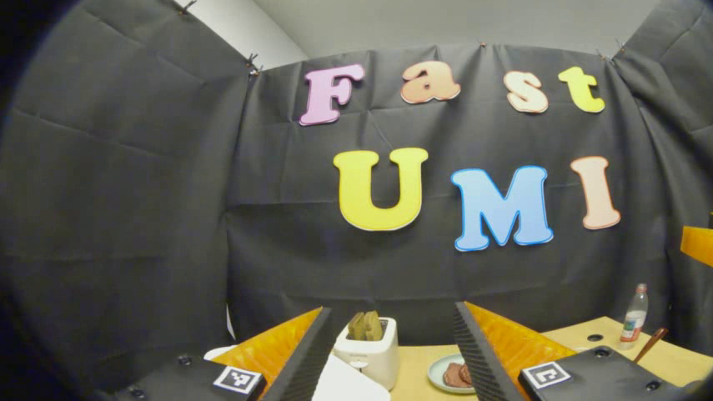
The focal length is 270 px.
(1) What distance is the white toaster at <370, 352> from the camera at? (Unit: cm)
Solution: 45.9 cm
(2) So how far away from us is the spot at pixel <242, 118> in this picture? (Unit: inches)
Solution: 48.6 in
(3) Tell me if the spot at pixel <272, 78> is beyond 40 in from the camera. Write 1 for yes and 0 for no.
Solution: 1
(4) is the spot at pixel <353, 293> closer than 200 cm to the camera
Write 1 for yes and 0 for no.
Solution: 1
